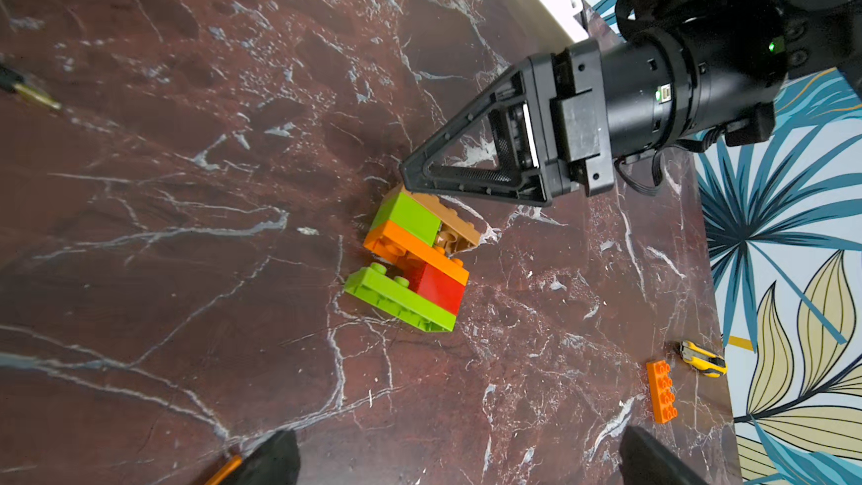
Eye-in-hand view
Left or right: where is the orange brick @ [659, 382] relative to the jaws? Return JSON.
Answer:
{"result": "right"}
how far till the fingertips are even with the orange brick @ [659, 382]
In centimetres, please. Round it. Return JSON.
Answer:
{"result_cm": 23}
